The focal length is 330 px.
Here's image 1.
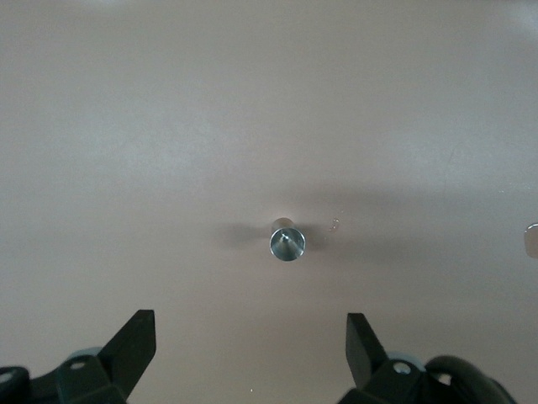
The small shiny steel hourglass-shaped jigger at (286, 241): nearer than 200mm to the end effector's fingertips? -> No
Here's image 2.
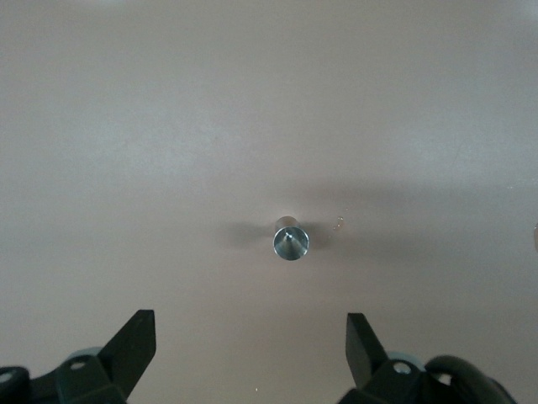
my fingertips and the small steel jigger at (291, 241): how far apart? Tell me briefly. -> The small steel jigger at (291, 241) is 282mm away.
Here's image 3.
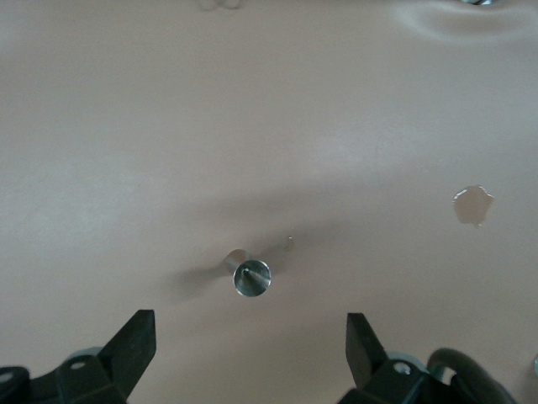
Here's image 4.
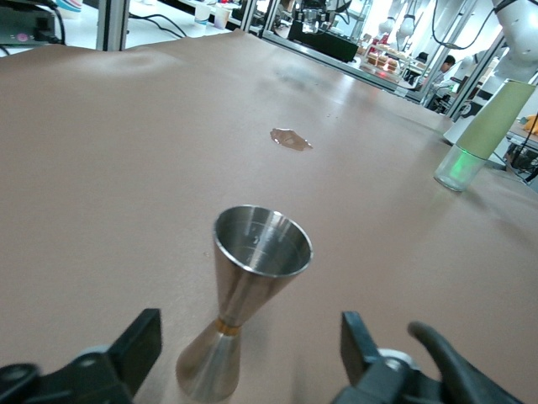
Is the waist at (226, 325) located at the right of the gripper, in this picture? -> No
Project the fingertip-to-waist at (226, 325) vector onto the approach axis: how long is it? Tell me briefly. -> Roughly 14mm ahead of the tips.
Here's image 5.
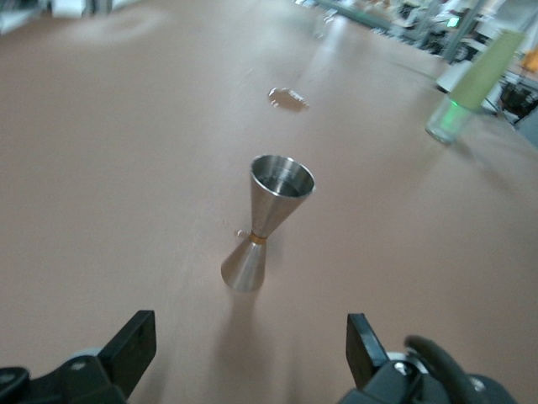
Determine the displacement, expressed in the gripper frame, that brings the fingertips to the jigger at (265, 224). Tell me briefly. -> The move is 6mm right, 46mm up and 48mm forward.
